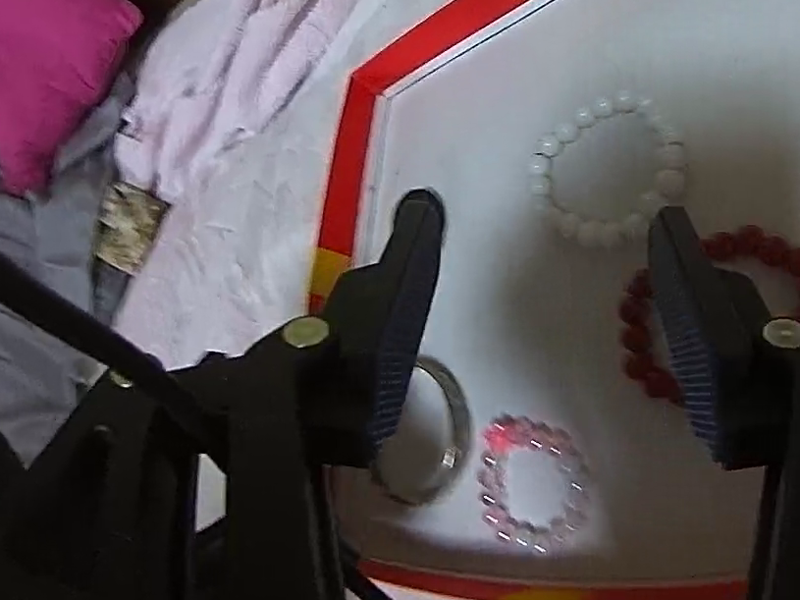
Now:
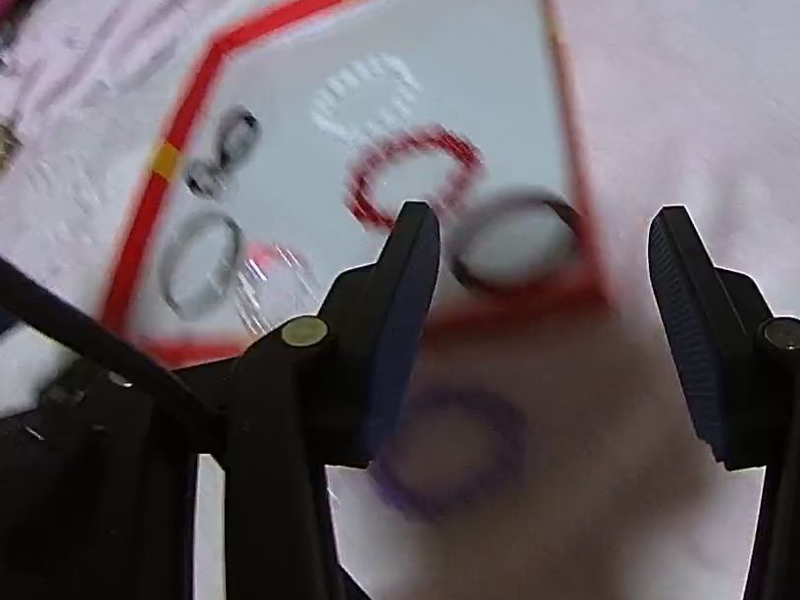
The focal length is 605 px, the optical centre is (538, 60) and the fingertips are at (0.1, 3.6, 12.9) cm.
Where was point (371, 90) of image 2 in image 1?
[607, 149]
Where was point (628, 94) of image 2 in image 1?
out of view
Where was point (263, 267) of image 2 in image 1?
[505, 451]
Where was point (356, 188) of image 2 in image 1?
[631, 334]
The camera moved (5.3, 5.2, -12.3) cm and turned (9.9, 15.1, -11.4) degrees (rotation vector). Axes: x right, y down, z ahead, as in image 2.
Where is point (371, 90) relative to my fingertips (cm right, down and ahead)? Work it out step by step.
Same point in image 1: (607, 149)
Lens distortion: small
Corrected for the turn = (607, 149) rotated by (-9.9, -15.1, 11.4) degrees = (416, 257)
Parallax in y = 257 − 90 = 167 px
Pixels from centre = 257 − 60 = 197 px
Depth = (focal length × move down − pixels from centre × move ahead) / parallax = (605 × 5.2 − 197 × (-12.3)) / 167 = (3146 − (-2423.1)) / 167 = 5569.1 / 167 = 33.3 cm
Right of the camera ≈ -9.5 cm
Down from the camera ≈ 1.7 cm
Offset = (right, down, depth) − fingertips = (-9.5, 1.7, 33.3) − (0.1, 3.6, 12.9) = (-9.6, -1.9, 20.4) cm
Is that point where the fingertips would close? no
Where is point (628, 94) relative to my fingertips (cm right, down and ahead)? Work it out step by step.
Same point in image 1: out of view, so can't triangulate
Estimated depth ≈ 28.8 cm
Right of the camera = (x − centre x) × depth / focal length = (628 − 538) × 28.8 / 605 = 4.3 cm
Down from the camera = (y − centre y) × depth / focal length = (94 − 60) × 28.8 / 605 = 1.6 cm
Offset = (right, down, depth) − fingertips = (4.3, 1.6, 28.8) − (0.1, 3.6, 12.9) = (4.2, -2.0, 15.9) cm
Is that point where the fingertips would close? no
